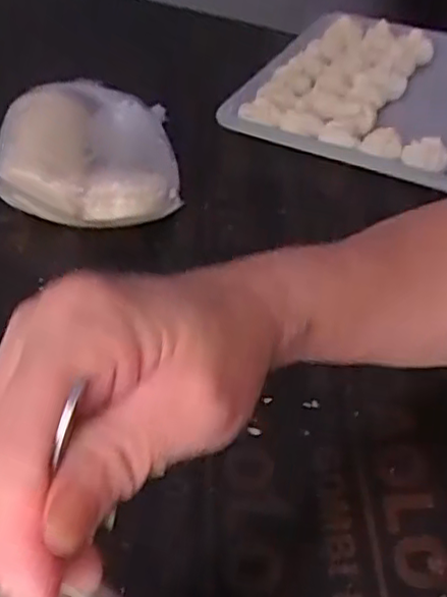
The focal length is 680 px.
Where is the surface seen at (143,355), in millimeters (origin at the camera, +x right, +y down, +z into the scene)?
(-22, 15, 186)

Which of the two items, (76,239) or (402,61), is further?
(402,61)

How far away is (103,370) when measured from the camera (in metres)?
0.178

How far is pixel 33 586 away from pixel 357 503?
0.219 metres

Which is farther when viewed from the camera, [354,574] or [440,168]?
[440,168]

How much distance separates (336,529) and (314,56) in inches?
16.26

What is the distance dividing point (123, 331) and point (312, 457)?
21.3 cm

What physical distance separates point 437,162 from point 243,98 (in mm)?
162

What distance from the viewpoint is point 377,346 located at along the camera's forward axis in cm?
28.5

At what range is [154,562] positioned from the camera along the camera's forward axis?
31.4cm

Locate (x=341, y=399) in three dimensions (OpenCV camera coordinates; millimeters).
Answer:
(67, 58, 384)

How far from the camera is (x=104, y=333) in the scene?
179mm

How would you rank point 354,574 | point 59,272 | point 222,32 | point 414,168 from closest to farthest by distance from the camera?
point 354,574, point 59,272, point 414,168, point 222,32

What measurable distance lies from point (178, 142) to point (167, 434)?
35.9 centimetres

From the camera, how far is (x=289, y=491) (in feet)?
1.147

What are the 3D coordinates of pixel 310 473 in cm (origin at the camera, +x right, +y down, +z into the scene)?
(4.6, 9.4, 35.8)

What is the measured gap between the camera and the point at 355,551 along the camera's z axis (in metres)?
0.321

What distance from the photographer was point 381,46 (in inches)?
23.64

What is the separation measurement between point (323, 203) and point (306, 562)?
0.949ft

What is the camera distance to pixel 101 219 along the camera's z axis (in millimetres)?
477

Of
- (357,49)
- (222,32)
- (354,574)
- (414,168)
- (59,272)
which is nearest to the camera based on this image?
(354,574)

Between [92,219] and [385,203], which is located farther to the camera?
[385,203]

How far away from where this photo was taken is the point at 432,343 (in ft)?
0.981
